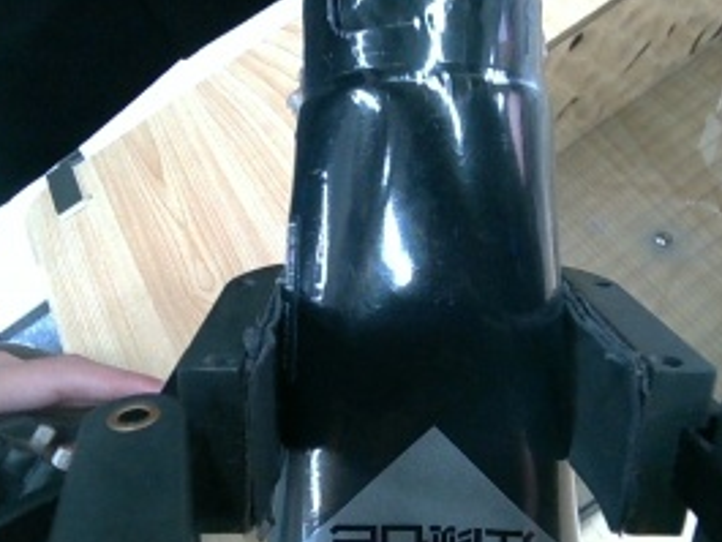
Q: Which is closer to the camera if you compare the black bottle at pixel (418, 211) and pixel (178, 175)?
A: The black bottle at pixel (418, 211)
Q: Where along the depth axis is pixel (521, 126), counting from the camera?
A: ~0.084 m
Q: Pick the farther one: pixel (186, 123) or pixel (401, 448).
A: Pixel (186, 123)
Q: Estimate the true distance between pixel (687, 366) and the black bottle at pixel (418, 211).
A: ~0.039 m
